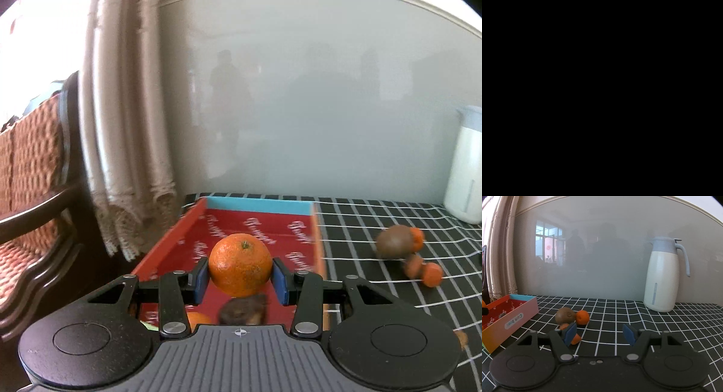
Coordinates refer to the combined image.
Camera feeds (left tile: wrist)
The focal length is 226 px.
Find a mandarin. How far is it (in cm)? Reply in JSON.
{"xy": [240, 264], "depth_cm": 12.3}
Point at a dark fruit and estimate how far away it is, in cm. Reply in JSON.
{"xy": [242, 310], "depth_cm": 18.3}
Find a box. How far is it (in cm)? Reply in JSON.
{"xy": [178, 238], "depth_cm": 27.1}
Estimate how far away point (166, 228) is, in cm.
55.9
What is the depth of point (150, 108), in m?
0.448
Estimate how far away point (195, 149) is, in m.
0.544
